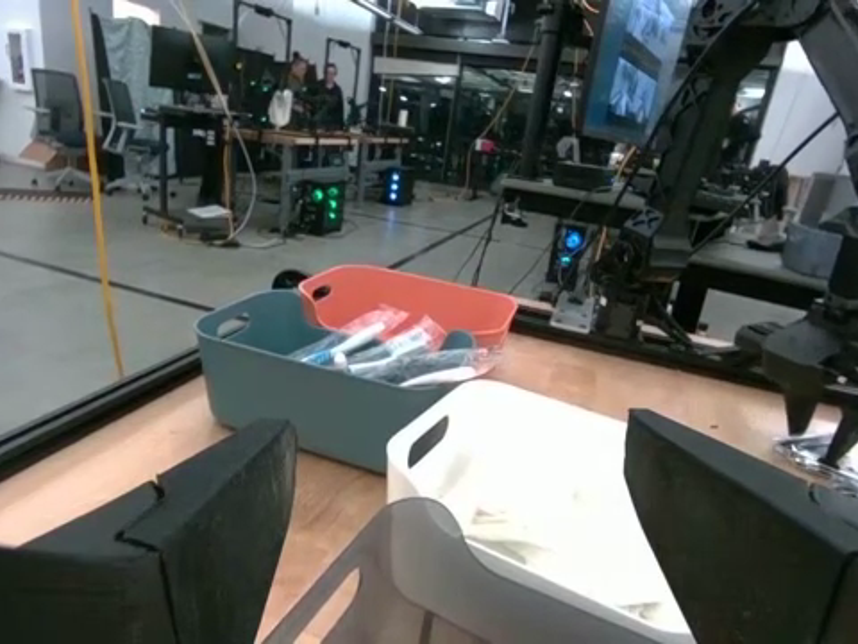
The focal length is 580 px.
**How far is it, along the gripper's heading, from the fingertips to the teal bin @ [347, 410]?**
0.253 m.

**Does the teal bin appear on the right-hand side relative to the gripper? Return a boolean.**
False

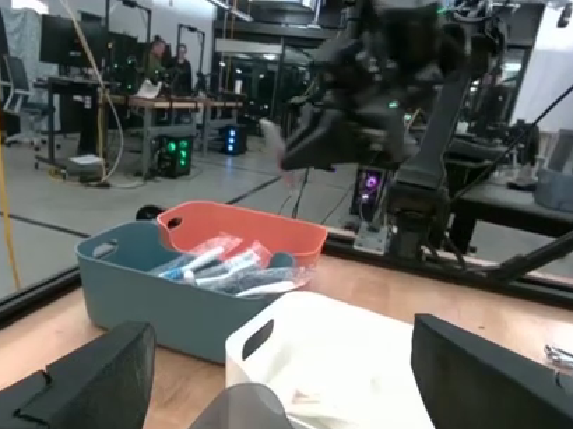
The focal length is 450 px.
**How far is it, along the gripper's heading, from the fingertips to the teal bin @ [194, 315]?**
0.253 m.

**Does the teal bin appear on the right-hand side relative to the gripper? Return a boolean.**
False

